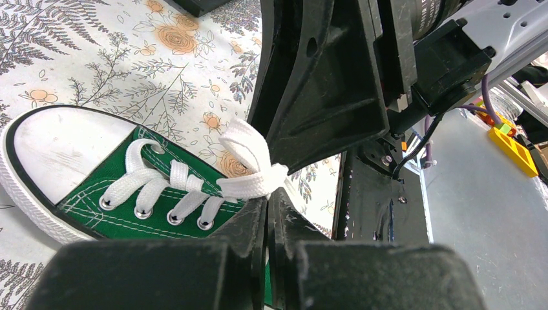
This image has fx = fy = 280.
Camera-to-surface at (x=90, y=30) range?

roughly 0.263 m

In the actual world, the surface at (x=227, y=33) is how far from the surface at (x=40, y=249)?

roughly 0.311 m

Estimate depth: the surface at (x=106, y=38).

roughly 0.266 m

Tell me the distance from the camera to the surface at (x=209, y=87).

roughly 0.298 m

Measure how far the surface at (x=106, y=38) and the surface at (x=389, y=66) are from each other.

roughly 0.263 m

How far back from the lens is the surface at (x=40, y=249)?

roughly 0.160 m

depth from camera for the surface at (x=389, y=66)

roughly 0.148 m

